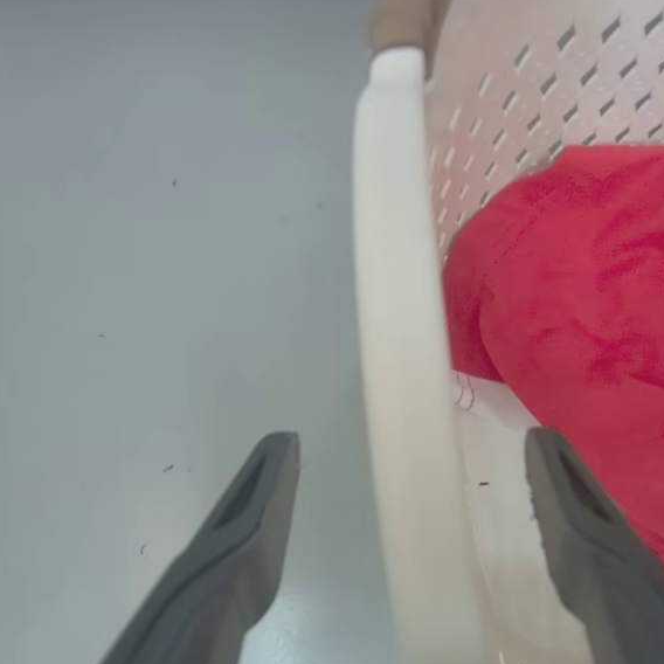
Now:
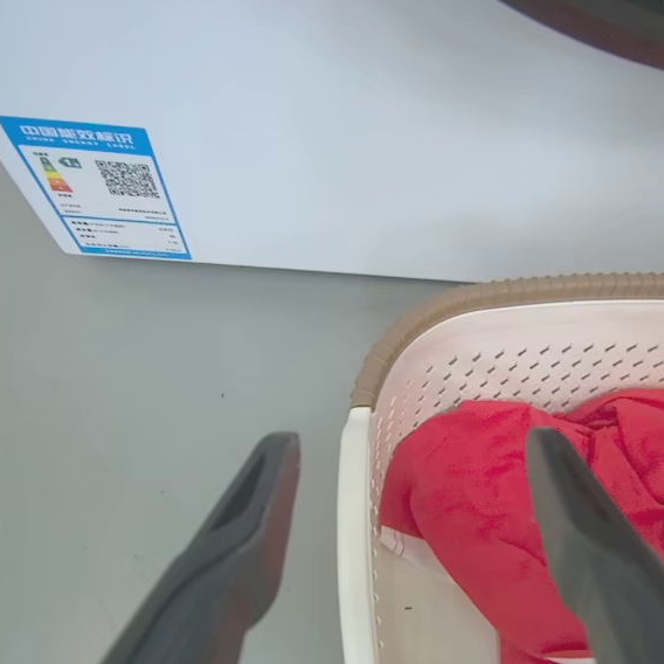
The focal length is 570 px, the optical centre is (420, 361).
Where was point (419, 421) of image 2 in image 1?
[491, 188]
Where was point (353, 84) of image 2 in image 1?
out of view
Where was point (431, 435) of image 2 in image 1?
[512, 214]
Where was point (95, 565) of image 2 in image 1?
[23, 448]
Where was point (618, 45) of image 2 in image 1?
out of view
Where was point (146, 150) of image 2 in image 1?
out of view
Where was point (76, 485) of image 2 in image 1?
out of view
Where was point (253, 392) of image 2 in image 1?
[218, 177]
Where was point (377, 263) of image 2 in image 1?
out of view
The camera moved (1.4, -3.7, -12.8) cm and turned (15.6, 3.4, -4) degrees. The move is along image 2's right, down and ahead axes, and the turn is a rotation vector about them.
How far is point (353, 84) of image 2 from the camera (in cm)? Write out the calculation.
In image 1: out of view, so can't triangulate
Depth by eye ~ 25.0 cm
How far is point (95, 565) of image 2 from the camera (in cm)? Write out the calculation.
In image 1: (23, 448)
Lens distortion: small
Corrected for the turn = (23, 448) rotated by (-15.6, -3.4, 4) degrees = (-76, 592)
Shift in x = -76 - 95 = -171 px
Pixels from centre = -76 - 420 = -496 px
Depth = (focal length * move right - pixels from centre * move ahead) / shift = (570 * 1.4 - (-496) * (-12.8)) / (-171) = (798 - 6348.8) / (-171) = -5550.8 / (-171) = 32.5 cm
